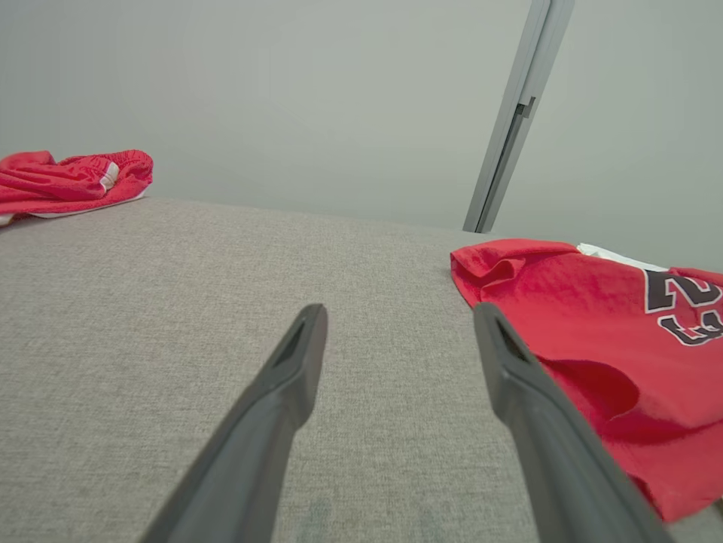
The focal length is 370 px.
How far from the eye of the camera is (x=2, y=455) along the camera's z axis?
16.1cm

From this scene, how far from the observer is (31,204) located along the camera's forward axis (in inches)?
13.09

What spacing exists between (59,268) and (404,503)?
0.274 metres

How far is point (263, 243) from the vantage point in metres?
0.336

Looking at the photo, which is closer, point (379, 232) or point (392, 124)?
point (379, 232)

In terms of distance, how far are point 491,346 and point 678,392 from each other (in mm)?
185

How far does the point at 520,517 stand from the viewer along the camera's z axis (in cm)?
15.3

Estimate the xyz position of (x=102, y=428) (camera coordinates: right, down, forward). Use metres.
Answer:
(-0.116, 0.071, 0.174)

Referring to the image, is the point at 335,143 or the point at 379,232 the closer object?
the point at 379,232

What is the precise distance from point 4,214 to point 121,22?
1.294ft

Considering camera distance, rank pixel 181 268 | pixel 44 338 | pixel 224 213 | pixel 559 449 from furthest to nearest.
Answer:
1. pixel 224 213
2. pixel 181 268
3. pixel 44 338
4. pixel 559 449

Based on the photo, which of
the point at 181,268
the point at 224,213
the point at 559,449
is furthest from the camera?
the point at 224,213

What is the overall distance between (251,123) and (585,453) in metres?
0.674

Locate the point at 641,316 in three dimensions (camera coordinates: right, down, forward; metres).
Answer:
(0.224, 0.036, 0.268)

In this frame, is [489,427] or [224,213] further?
[224,213]

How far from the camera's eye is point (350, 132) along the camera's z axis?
0.642 m

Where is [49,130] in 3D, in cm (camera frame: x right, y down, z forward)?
(-48.9, -22.1, 63.4)

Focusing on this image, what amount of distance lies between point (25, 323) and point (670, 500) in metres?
0.350

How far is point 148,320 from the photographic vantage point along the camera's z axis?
23.5 centimetres

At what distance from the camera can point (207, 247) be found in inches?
12.55

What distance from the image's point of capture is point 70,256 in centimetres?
28.8

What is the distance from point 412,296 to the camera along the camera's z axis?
0.933ft
